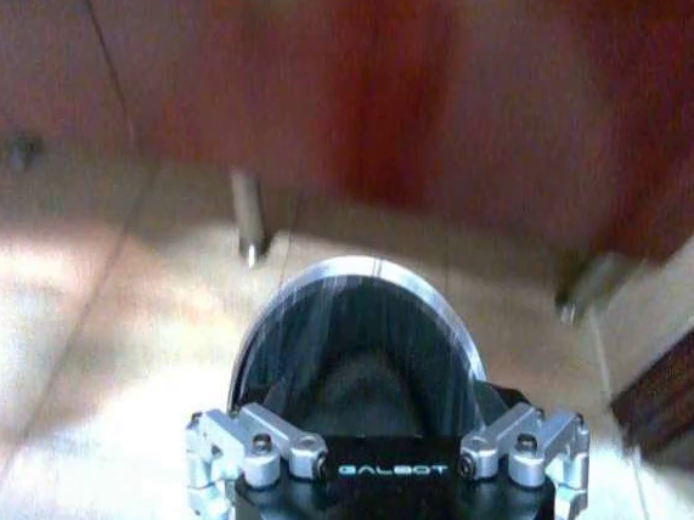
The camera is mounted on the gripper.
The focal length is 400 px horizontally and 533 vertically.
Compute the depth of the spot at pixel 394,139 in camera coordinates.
The spot at pixel 394,139 lies at roughly 504mm from the camera.
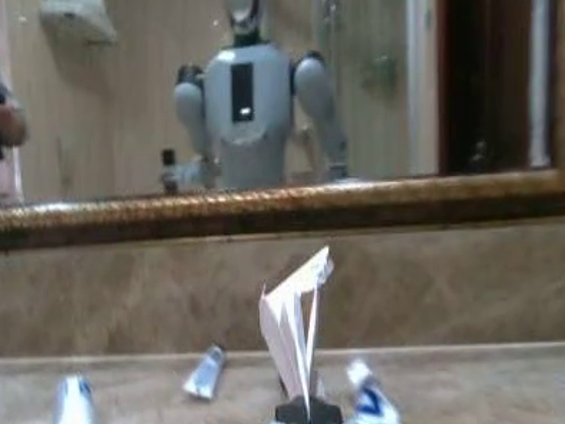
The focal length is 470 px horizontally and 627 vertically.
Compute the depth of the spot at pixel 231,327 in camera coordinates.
The spot at pixel 231,327 lies at roughly 673mm from the camera.
